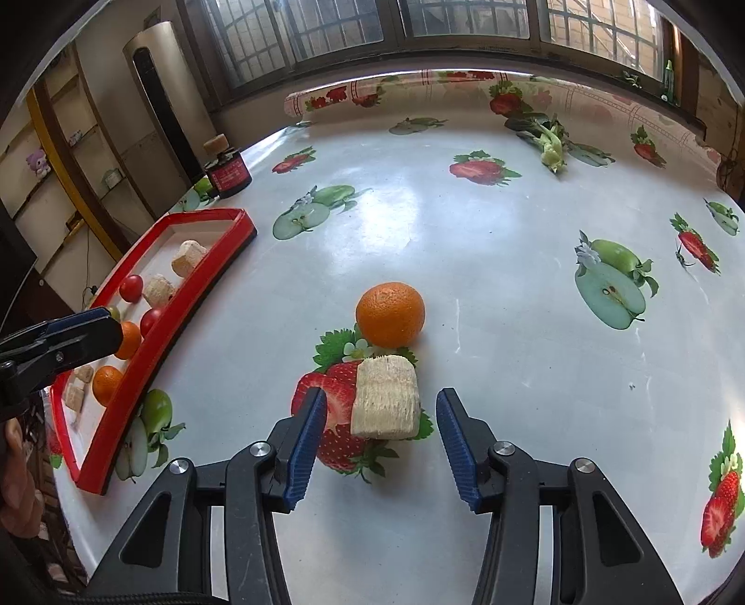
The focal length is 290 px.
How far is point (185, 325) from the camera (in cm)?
20.0
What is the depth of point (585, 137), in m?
0.291
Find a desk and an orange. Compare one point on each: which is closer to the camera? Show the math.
Desk: pixel (466, 242), depth ≈ 19.2 cm
Orange: pixel (390, 314), depth ≈ 13.6 cm
Depths: 13.6 < 19.2
Closer: orange
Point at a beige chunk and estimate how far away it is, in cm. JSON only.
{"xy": [385, 404], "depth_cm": 11.2}
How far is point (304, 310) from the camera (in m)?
0.183
